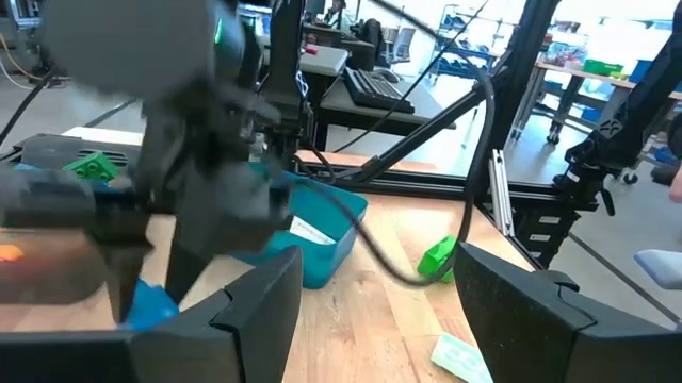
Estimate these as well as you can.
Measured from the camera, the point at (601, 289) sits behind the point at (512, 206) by 1.22 m.
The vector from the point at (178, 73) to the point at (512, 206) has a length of 0.66 m.
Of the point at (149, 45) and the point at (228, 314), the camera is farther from the point at (149, 45).
